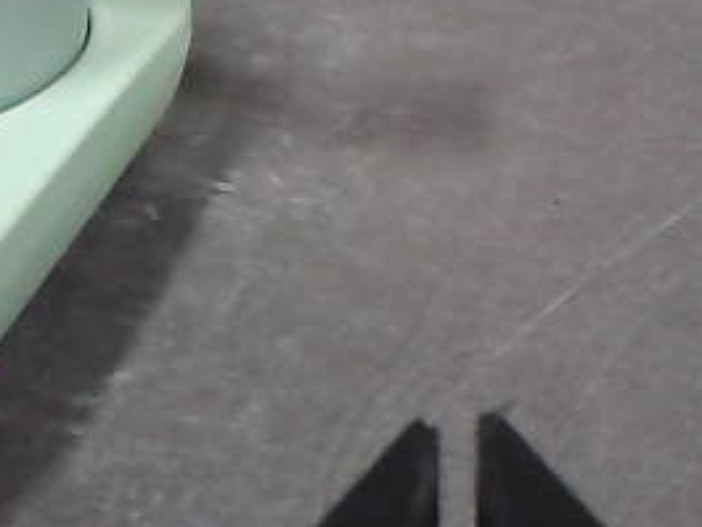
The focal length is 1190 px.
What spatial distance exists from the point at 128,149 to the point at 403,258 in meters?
0.089

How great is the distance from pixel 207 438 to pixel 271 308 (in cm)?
5.4

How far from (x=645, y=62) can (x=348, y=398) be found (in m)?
0.251

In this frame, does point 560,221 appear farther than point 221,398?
Yes

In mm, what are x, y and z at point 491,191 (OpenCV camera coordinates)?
(48, -24, 405)

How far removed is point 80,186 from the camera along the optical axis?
0.316m

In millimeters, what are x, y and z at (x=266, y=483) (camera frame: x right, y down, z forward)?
(-20, 52, 294)

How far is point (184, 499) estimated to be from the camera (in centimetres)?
28.9

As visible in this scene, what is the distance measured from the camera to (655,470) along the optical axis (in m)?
0.303

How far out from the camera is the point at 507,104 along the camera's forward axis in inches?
18.06

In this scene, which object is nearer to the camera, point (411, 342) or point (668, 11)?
point (411, 342)

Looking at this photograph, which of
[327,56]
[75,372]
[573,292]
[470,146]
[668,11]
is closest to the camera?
[75,372]

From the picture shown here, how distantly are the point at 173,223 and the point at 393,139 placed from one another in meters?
0.094

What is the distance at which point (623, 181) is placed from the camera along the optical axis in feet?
1.369

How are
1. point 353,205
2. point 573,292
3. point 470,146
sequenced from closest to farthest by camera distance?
1. point 573,292
2. point 353,205
3. point 470,146

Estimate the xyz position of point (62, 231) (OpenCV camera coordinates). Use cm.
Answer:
(-7.3, -0.8, 31.0)

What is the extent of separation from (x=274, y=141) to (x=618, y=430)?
17.1 centimetres

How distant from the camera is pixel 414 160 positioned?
420 millimetres

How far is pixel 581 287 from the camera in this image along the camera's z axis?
0.364 metres

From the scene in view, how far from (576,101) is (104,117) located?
21.0 cm

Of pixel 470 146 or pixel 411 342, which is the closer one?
pixel 411 342

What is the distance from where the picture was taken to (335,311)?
349 mm

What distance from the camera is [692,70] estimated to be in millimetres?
494
